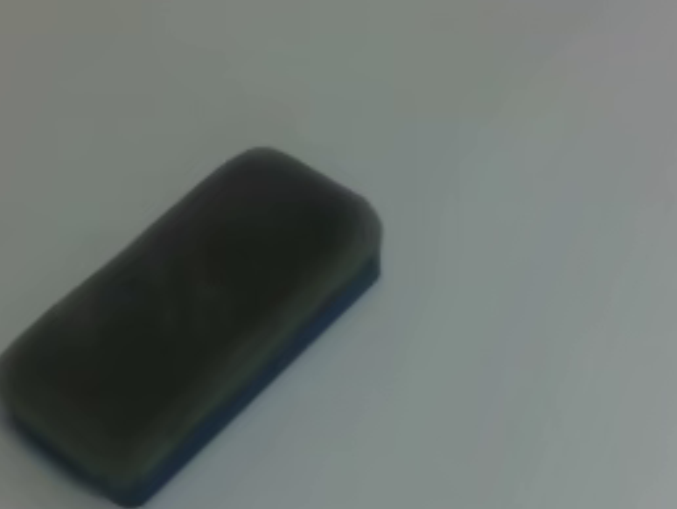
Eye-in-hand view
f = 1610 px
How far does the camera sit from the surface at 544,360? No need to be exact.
Depth: 0.44m.
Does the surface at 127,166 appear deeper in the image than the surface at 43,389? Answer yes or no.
yes
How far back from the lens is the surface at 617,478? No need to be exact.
The camera is 0.42m from the surface at 617,478.
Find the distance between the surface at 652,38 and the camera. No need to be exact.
Somewhere near 0.52m.
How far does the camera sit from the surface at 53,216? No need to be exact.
0.49m, roughly.
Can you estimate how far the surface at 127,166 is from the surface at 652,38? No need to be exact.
About 0.17m, straight-line.
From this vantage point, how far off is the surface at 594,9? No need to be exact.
The depth is 0.53m.
